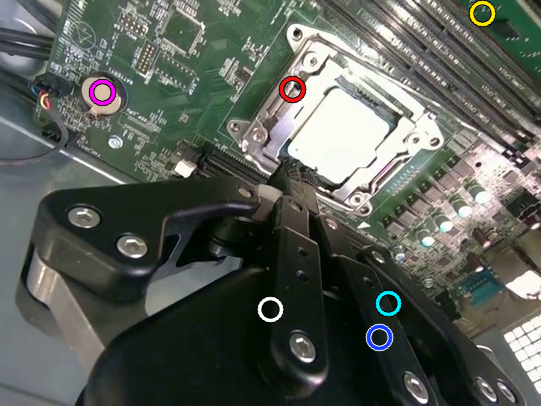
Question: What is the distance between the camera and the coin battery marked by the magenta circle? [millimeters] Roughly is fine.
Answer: About 169 millimeters.

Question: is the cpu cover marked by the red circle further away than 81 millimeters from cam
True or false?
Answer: True.

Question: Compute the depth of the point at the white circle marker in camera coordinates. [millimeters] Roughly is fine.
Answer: About 69 millimeters.

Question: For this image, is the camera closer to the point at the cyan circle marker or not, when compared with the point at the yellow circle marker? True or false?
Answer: True.

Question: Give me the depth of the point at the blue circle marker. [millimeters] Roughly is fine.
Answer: About 73 millimeters.

